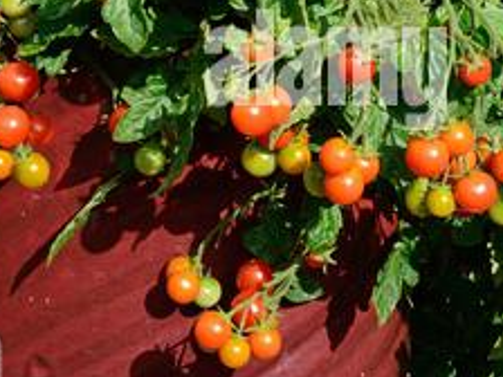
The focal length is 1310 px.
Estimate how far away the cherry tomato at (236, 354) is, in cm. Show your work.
Edge pixels: (234, 334), (234, 369)
Real size ≈ 3.4 cm
Size in pixels = 369 - 334 = 35 px
Distance from the camera = focal length · real size / size in pixels = 1310 · 3.4 / 35 = 127.3 cm
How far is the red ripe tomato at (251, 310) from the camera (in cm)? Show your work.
Edge pixels: (246, 293), (246, 329)
Real size ≈ 3.5 cm
Size in pixels = 329 - 293 = 36 px
Distance from the camera = focal length · real size / size in pixels = 1310 · 3.5 / 36 = 127.4 cm
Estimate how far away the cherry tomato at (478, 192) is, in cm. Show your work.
Edge pixels: (453, 192), (498, 192)
Real size ≈ 4.0 cm
Size in pixels = 498 - 453 = 45 px
Distance from the camera = focal length · real size / size in pixels = 1310 · 4.0 / 45 = 116.4 cm
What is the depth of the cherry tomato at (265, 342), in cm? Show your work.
Edge pixels: (248, 342), (282, 342)
Real size ≈ 3.3 cm
Size in pixels = 282 - 248 = 34 px
Distance from the camera = focal length · real size / size in pixels = 1310 · 3.3 / 34 = 127.1 cm
